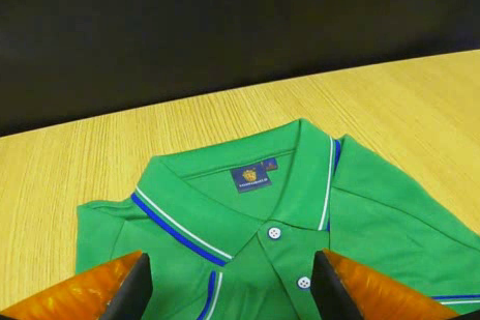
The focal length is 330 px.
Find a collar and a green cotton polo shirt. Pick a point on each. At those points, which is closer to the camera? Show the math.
Collar: at (211, 228), depth: about 22.4 cm
Green cotton polo shirt: at (234, 287), depth: about 18.8 cm
Depths: 18.8 < 22.4
Closer: green cotton polo shirt
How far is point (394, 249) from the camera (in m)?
0.195
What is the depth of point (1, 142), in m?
0.313
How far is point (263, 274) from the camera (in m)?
0.194
